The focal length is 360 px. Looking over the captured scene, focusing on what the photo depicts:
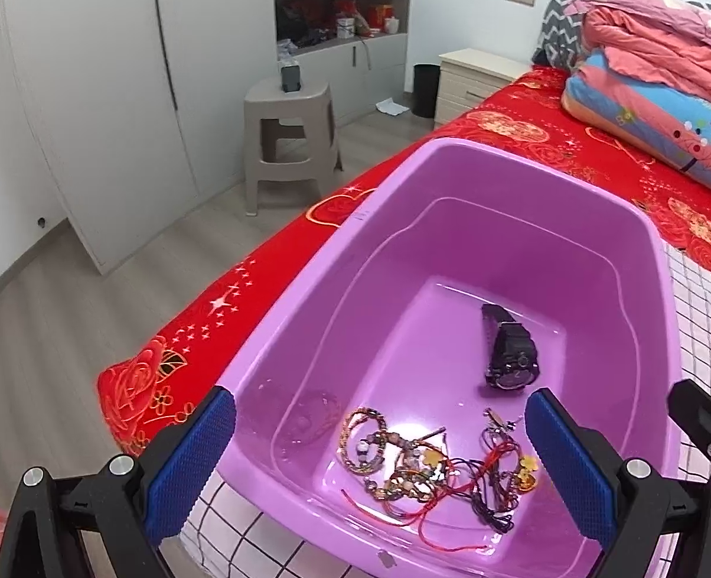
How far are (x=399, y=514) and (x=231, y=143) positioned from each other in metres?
1.484

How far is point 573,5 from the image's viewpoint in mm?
677

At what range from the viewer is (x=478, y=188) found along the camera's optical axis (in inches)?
14.02

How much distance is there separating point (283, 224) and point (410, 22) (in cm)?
158.0

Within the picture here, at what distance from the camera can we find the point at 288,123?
1.384 m

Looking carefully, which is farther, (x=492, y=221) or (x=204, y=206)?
(x=204, y=206)

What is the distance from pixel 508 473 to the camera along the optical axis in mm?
293

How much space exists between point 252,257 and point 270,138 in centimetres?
105.8

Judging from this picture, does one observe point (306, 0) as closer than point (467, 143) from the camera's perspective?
No

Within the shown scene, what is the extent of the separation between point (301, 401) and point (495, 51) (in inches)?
83.86

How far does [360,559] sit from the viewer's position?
118 millimetres

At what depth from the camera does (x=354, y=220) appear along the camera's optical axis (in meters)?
0.251

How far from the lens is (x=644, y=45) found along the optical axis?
0.591 meters

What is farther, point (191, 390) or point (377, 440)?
point (191, 390)

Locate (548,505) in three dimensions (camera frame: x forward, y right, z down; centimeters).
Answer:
(23.7, 16.1, 18.7)

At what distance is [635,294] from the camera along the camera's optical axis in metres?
0.251

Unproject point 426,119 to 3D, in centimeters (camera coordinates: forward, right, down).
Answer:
(198.0, 41.5, -101.9)
